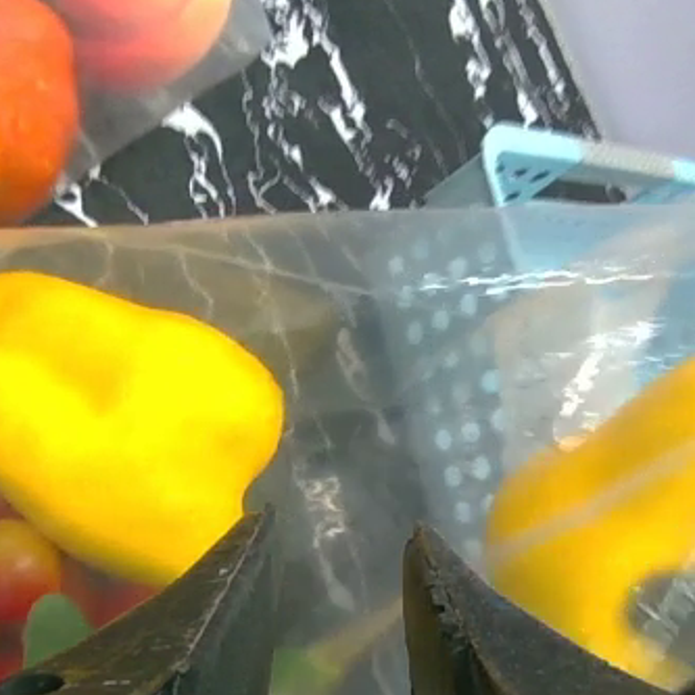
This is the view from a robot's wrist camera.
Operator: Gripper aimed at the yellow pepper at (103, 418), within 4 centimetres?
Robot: nope
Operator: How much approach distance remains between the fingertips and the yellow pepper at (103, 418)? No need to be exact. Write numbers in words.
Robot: four centimetres
